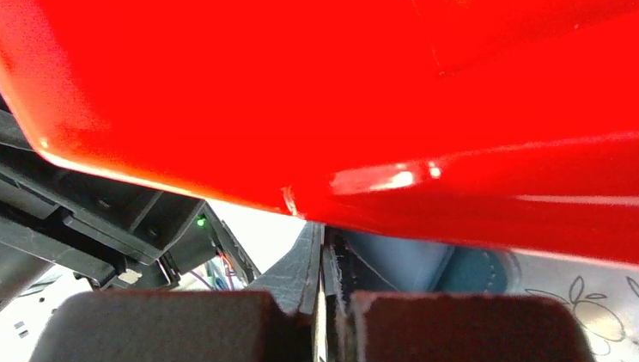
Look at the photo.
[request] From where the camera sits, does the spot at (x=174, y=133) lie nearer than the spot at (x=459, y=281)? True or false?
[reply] True
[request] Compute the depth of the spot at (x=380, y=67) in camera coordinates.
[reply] 0.088 metres, roughly.
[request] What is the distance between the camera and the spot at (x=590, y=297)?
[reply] It's 0.081 metres away.
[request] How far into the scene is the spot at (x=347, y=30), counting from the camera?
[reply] Estimated at 0.087 metres.
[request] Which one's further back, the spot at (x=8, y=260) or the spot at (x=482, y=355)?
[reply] The spot at (x=8, y=260) is further away.
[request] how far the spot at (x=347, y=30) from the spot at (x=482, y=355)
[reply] That's roughly 0.076 metres.
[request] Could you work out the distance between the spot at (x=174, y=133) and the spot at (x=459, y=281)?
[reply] About 0.092 metres, straight-line.
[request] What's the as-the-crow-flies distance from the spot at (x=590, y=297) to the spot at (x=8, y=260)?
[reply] The distance is about 0.211 metres.
